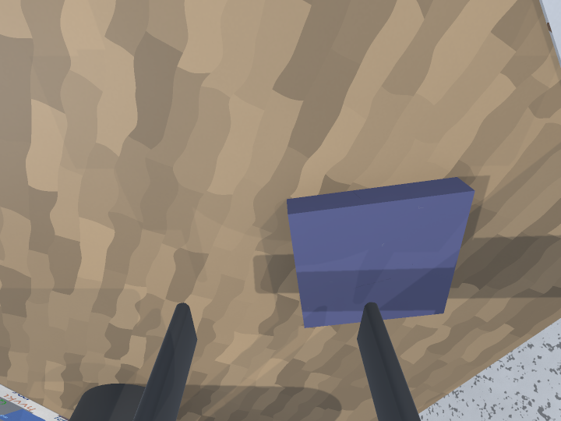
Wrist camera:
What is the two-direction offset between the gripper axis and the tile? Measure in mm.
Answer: 34 millimetres right, 20 millimetres up
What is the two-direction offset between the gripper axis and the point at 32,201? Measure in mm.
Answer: 80 millimetres left, 35 millimetres up
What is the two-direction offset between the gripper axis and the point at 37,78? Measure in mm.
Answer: 62 millimetres left, 72 millimetres up
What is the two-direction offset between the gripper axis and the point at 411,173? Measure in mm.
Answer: 43 millimetres right, 44 millimetres up
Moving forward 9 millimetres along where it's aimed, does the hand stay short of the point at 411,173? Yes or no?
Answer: Yes
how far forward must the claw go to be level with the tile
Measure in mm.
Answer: Around 12 millimetres
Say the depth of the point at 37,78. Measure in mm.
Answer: Around 73 millimetres
